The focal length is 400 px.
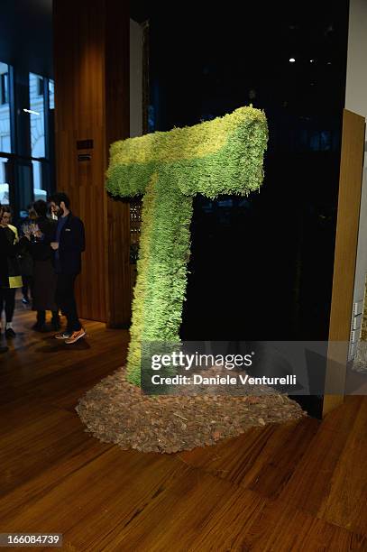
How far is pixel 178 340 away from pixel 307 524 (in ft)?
5.50

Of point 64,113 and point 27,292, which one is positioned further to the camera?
point 27,292

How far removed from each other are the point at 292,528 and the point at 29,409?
2199mm

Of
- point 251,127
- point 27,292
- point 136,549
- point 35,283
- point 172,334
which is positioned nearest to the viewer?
point 136,549

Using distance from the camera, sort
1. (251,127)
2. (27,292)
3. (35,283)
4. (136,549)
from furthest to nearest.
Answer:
1. (27,292)
2. (35,283)
3. (251,127)
4. (136,549)

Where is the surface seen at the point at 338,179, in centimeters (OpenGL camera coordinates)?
(115, 72, -296)

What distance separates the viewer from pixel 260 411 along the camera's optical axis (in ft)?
10.5

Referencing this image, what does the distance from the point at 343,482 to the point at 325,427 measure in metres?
0.66

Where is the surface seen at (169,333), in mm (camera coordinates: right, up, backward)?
(-114, -484, -3371)

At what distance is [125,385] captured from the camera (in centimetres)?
351

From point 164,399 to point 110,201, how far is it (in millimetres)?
3053

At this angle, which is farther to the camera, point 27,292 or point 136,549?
point 27,292

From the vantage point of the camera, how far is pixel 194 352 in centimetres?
439

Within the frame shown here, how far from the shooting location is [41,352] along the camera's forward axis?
461 cm

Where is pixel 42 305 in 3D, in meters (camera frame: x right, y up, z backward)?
(-1.87, -0.39, -5.31)

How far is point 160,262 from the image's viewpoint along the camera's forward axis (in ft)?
10.8

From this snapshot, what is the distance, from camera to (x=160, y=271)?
3.29m

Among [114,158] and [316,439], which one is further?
[114,158]

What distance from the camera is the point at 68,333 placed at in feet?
16.5

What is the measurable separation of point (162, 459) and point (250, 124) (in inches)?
91.2

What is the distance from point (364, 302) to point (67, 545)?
11.3 feet

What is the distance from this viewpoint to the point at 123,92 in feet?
17.8

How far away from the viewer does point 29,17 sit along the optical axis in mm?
6766
